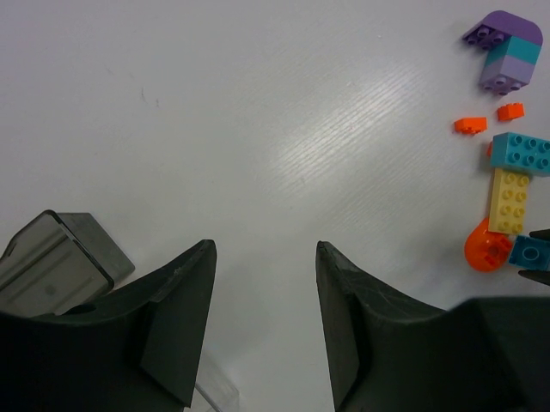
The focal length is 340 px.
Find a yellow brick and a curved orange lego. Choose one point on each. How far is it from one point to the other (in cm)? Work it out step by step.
Yellow brick: pixel (509, 197), depth ≈ 33.0 cm
Curved orange lego: pixel (487, 248), depth ≈ 33.6 cm
Gap in the image plane ≈ 5.4 cm
Depth gap = 33.6 − 33.0 = 0.6 cm
Distance = √(gap in the image plane² + depth gap²) = √(5.4² + 0.6²) = 5.4 cm
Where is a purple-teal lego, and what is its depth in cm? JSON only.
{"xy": [504, 76], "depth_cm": 31.5}
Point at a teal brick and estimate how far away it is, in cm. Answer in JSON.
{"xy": [516, 47], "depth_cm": 31.3}
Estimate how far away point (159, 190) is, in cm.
32.5
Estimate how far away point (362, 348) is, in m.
0.067
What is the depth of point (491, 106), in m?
0.344
